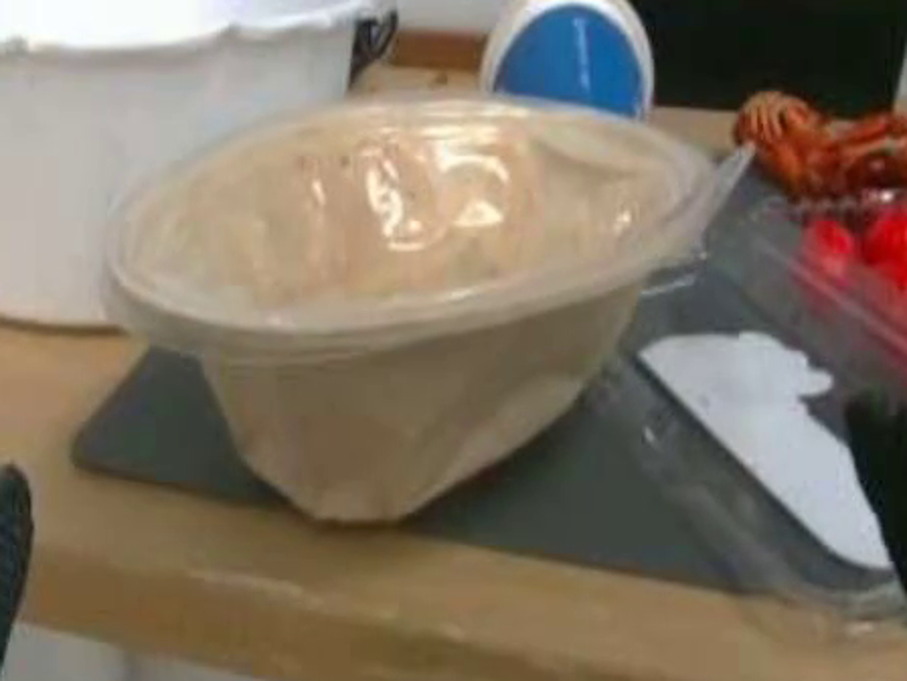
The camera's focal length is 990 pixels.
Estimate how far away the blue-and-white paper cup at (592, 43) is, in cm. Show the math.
True size ≈ 7.7 cm
Edges: (497, 26), (650, 54)
Size in the image = √((650 - 497)² + (54 - 26)²) = 156 px
Distance from the camera = focal length × true size / size in the image = 990 × 7.7 / 156 = 48.9 cm
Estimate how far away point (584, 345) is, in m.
0.296
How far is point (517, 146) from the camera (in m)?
0.377
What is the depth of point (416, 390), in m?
0.254
